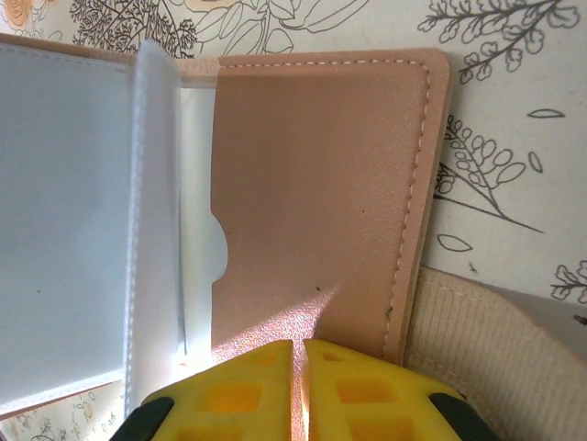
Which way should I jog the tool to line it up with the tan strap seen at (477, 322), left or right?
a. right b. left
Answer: a
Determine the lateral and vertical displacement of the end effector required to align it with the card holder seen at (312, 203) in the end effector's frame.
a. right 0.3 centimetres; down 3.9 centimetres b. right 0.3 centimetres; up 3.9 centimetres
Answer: b
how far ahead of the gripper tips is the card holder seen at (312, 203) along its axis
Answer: 0.9 centimetres
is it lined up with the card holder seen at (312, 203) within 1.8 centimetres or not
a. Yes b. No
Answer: b
